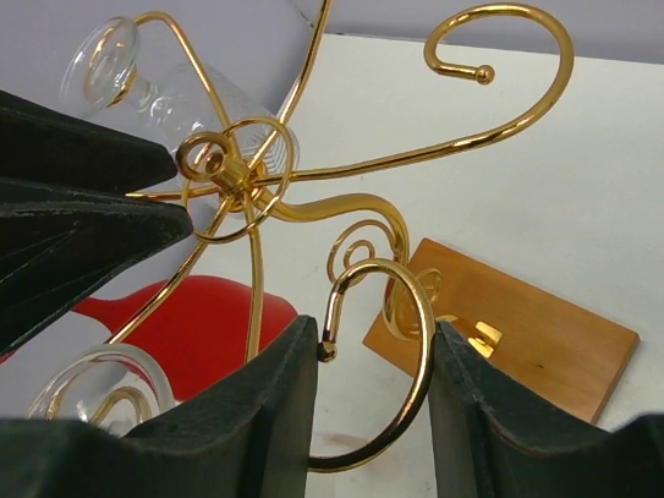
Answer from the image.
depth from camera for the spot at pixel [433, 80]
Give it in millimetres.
It's roughly 612 millimetres from the lens.
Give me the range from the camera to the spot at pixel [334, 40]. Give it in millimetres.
It's 742 millimetres away.
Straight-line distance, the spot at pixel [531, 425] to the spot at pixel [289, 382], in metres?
About 0.045 metres, straight-line.
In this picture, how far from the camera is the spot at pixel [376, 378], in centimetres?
It's about 50.7 centimetres away.
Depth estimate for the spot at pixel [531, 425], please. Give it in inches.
Depth: 2.8 inches.
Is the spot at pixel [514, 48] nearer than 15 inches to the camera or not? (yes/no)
no
